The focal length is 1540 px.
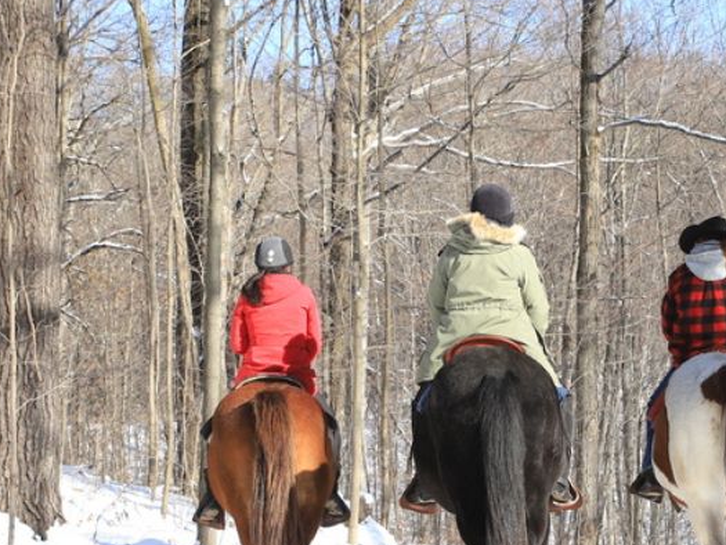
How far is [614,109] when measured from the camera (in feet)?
113

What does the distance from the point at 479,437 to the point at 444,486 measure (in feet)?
2.13

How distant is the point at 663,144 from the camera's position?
38.5 m

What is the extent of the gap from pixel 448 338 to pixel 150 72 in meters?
12.5

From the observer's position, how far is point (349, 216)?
2063cm

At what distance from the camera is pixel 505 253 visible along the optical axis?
27.7 feet

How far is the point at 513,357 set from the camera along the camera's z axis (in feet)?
27.1

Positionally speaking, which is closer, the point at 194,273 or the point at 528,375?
the point at 528,375

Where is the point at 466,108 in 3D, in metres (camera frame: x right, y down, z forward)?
(1.65, -2.57, 24.40)

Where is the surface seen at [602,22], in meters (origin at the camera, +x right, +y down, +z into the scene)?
(3.12, -3.24, 20.03)

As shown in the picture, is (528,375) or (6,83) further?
(6,83)

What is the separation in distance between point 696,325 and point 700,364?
544 mm

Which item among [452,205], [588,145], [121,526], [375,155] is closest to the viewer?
[121,526]

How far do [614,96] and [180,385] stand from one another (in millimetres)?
11530

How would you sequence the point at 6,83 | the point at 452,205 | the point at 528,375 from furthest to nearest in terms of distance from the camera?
1. the point at 452,205
2. the point at 6,83
3. the point at 528,375

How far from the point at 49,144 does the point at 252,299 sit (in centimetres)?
574

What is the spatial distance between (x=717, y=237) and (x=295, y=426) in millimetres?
2815

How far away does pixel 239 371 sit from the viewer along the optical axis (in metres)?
9.12

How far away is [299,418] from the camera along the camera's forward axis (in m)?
8.84

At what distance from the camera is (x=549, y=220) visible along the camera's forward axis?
125ft

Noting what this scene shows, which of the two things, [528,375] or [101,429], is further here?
[101,429]

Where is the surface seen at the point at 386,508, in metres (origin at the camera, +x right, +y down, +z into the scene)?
(0.58, 5.75, 37.48)

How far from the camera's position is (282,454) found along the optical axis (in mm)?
8624
